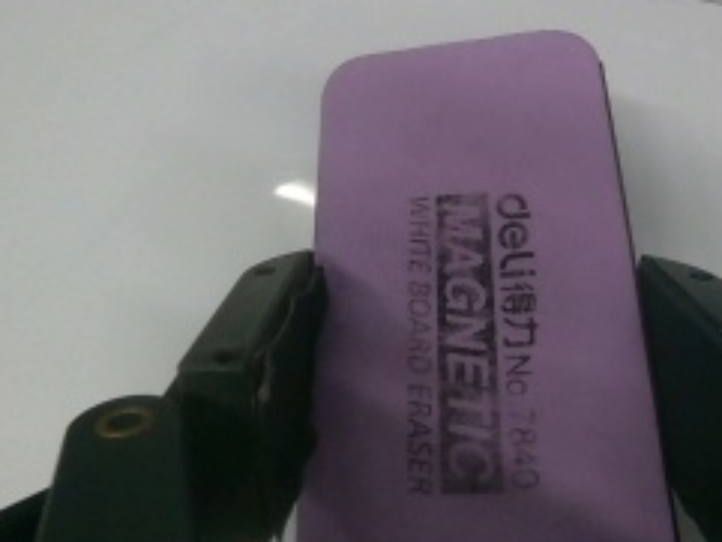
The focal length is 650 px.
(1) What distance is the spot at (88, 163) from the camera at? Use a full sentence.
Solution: The spot at (88, 163) appears at a camera distance of 168 millimetres.
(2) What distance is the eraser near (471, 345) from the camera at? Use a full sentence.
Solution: The eraser near (471, 345) appears at a camera distance of 84 millimetres.
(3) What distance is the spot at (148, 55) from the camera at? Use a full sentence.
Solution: The spot at (148, 55) appears at a camera distance of 178 millimetres.
